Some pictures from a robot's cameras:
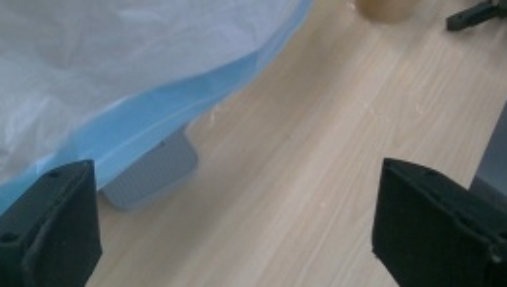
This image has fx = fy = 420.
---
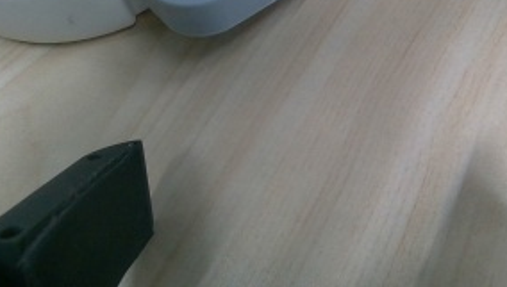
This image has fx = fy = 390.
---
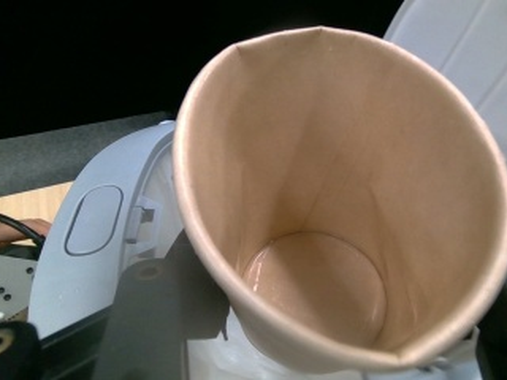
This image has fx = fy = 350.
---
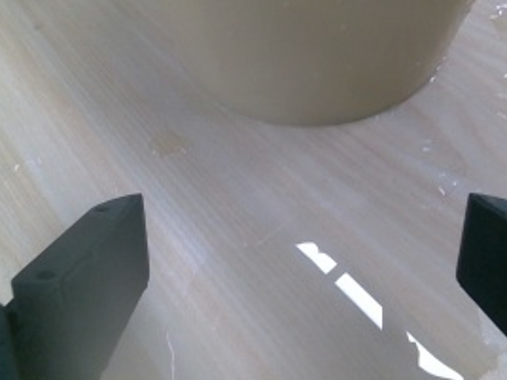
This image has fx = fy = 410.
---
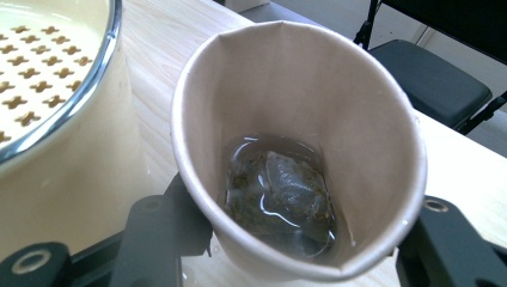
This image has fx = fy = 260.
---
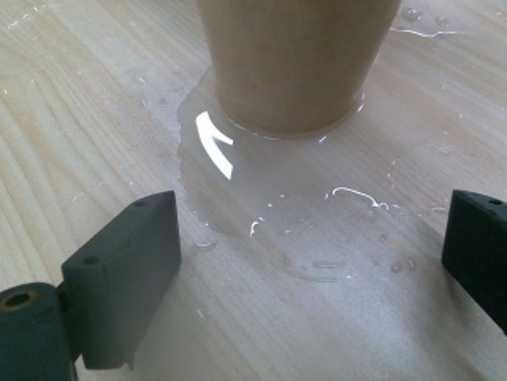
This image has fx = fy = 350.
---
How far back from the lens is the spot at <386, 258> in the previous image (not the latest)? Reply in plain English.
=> The camera depth at the spot at <386, 258> in the previous image (not the latest) is 7.4 in.
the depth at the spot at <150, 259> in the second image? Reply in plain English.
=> The range from the camera to the spot at <150, 259> in the second image is 3.9 in.
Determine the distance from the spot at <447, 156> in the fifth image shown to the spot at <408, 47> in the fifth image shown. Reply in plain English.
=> Taking depth into account, the spot at <447, 156> in the fifth image shown and the spot at <408, 47> in the fifth image shown are 36.3 in apart.
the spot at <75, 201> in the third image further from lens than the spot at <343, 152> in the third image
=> Yes.
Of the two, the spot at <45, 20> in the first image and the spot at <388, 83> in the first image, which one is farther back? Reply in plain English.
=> Of the two, the spot at <45, 20> in the first image and the spot at <388, 83> in the first image, the farther is the spot at <388, 83> in the first image.
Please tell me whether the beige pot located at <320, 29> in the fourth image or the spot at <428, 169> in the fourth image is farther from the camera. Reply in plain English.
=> Of the beige pot located at <320, 29> in the fourth image and the spot at <428, 169> in the fourth image, the one sitting further away is the spot at <428, 169> in the fourth image.
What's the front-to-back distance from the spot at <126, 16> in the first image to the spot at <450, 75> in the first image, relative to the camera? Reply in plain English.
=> The depth of the spot at <450, 75> in the first image exceeds that of the spot at <126, 16> in the first image by 12.7 in.
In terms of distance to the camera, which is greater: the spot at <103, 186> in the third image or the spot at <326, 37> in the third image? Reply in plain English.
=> Between the spot at <103, 186> in the third image and the spot at <326, 37> in the third image, the one lying at greater depth is the spot at <103, 186> in the third image.
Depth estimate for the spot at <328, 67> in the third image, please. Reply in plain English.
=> The z-distance from the camera to the spot at <328, 67> in the third image is 3.6 in.
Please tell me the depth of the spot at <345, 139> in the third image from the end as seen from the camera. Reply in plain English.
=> The spot at <345, 139> in the third image from the end has a depth from the camera of 6.7 in.
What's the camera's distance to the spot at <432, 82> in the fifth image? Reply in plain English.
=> The distance from the camera to the spot at <432, 82> in the fifth image comes out to 33.9 in.
